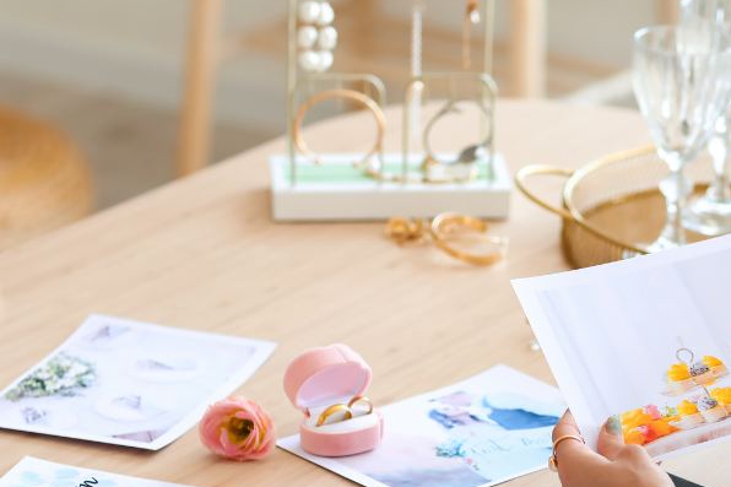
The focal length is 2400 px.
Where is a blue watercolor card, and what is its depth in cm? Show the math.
Location: (455, 438)
Endpoints: (279, 445), (566, 405)
Size in pixels = sqrt((566 - 279)^2 + (445 - 405)^2) = 290 px
Physical size: about 17.9 cm
Depth = focal length * physical size / size in pixels = 2400 * 17.9 / 290 = 148.1 cm
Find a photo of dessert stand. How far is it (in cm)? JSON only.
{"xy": [727, 401], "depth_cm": 142.9}
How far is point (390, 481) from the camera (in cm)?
143.1
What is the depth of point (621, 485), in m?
1.329
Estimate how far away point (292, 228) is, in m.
1.790
